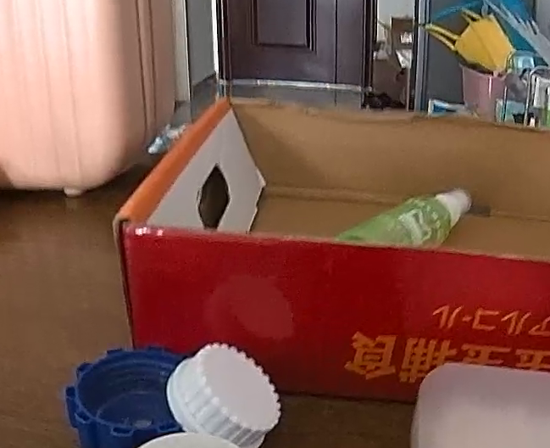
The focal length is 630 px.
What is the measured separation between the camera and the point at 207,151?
0.352 m

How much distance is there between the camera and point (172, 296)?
0.234m

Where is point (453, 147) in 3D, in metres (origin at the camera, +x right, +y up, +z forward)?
(0.124, 0.055, 0.426)

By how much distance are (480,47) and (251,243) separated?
244.6cm

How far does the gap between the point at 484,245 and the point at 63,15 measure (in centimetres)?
31.0

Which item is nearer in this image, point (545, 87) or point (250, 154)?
point (250, 154)

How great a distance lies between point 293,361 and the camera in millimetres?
241

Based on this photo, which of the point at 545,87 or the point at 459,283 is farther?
the point at 545,87

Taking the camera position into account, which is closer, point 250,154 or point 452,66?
point 250,154

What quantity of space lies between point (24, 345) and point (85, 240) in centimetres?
11.8

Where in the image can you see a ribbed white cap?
(227, 391)

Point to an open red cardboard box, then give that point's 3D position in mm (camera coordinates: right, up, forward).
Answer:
(443, 306), at (62, -28, 223)

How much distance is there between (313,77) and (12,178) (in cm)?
442.3

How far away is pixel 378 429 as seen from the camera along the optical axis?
0.232 metres

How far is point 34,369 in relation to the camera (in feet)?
0.858

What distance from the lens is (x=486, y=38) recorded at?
234.8 cm

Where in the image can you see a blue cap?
[117, 400]

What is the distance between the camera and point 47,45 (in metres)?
0.396

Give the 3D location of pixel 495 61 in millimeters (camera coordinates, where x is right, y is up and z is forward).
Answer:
(873, 656, 2336)

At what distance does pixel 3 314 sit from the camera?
0.991 feet

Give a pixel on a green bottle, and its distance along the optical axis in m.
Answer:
[409, 219], 0.344 m
